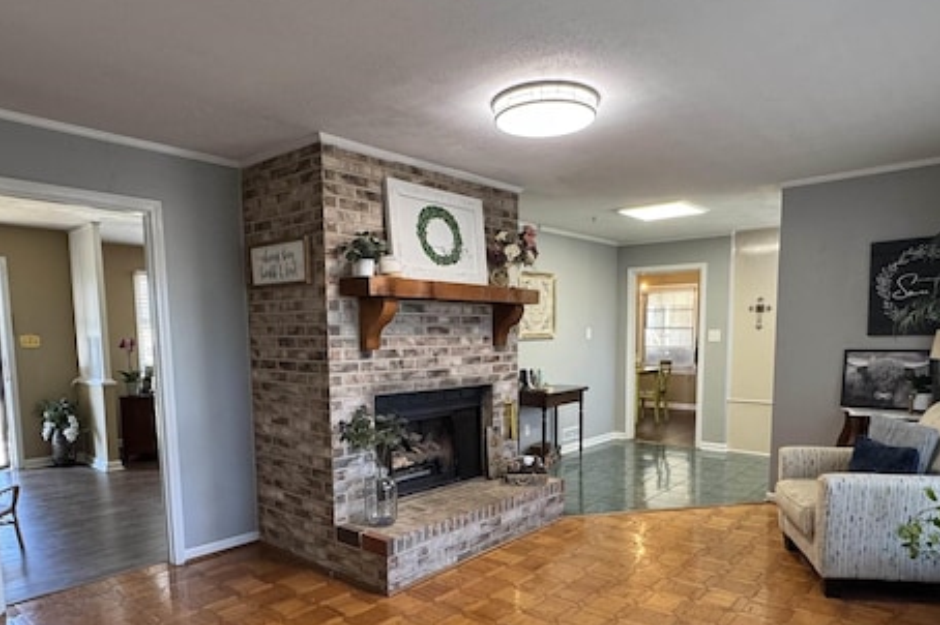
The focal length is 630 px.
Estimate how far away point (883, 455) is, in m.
3.229
